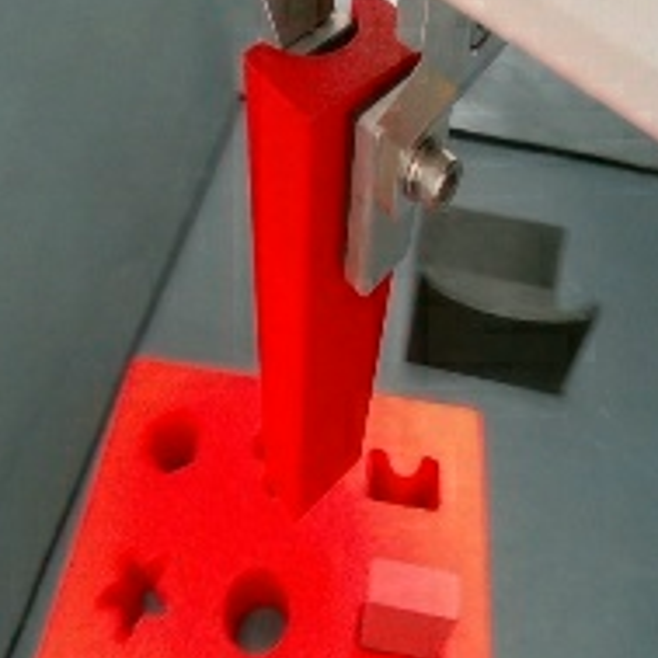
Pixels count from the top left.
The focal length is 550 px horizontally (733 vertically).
Range to pixel (144, 137)?
(a) 1029 mm
(b) 471 mm
Answer:
b
How far off is pixel (127, 471) from whoever took this picture?
(a) 1223 mm
(b) 782 mm
(c) 320 mm
(d) 500 mm
Answer:
c
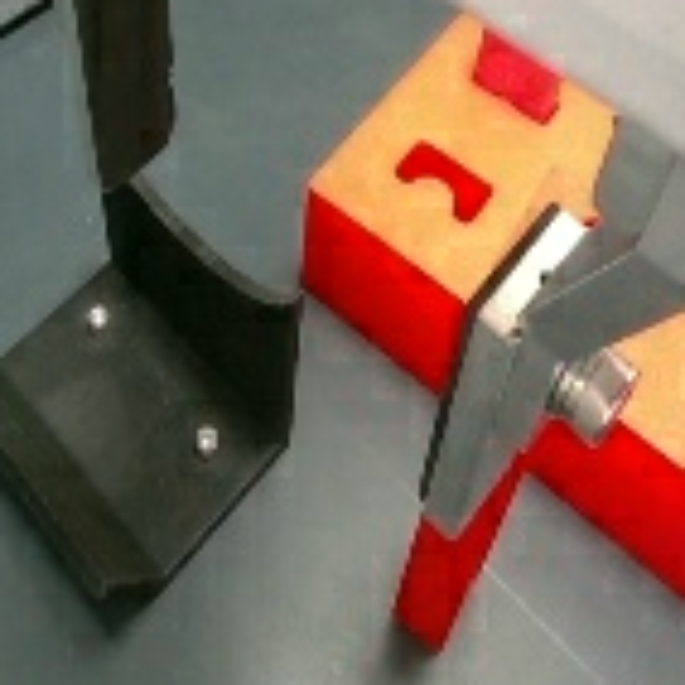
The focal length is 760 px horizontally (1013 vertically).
Range to pixel (185, 243)?
(a) 1101 mm
(b) 314 mm
(c) 588 mm
(d) 168 mm
Answer:
b
How far off is pixel (79, 306) from whoever took this picture?
(a) 177 mm
(b) 356 mm
Answer:
b
